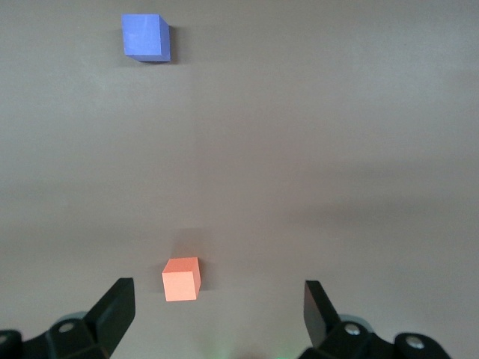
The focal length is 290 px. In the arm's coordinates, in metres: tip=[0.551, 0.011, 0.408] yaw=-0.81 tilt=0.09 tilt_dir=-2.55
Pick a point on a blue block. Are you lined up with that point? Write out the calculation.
Blue block: pixel (145, 30)
Going straight down, the gripper lands at: (237, 167)
Error right in the picture ≈ -0.140 m
Error up in the picture ≈ 0.233 m
Picture right, in the arm's axes = (cos(yaw), sin(yaw)) = (cos(-0.81), sin(-0.81)) = (0.689, -0.724)
Picture up, in the arm's axes = (-sin(yaw), cos(yaw)) = (0.724, 0.689)
Move = error right · picture right + error up · picture up = -0.140 · (0.689, -0.724) + 0.233 · (0.724, 0.689) = (0.072, 0.262) m
Target = tip + move = (0.551, 0.011) + (0.072, 0.262) = (0.623, 0.273) m
Distance to move = √(0.072² + 0.262²) = 0.272 m
Lined up (within 0.02 m)? 0.272 ≥ 0.02, so no
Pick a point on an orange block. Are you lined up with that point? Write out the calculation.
Orange block: pixel (182, 280)
Going straight down, the gripper lands at: (237, 167)
Error right in the picture ≈ -0.109 m
Error up in the picture ≈ -0.213 m
Picture right, in the arm's axes = (cos(yaw), sin(yaw)) = (cos(-0.81), sin(-0.81)) = (0.689, -0.724)
Picture up, in the arm's axes = (-sin(yaw), cos(yaw)) = (0.724, 0.689)
Move = error right · picture right + error up · picture up = -0.109 · (0.689, -0.724) + (-0.213) · (0.724, 0.689) = (-0.229, -0.068) m
Target = tip + move = (0.551, 0.011) + (-0.229, -0.068) = (0.322, -0.057) m
Distance to move = √((-0.229)² + (-0.068)²) = 0.239 m
Lined up (within 0.02 m)? 0.239 ≥ 0.02, so no
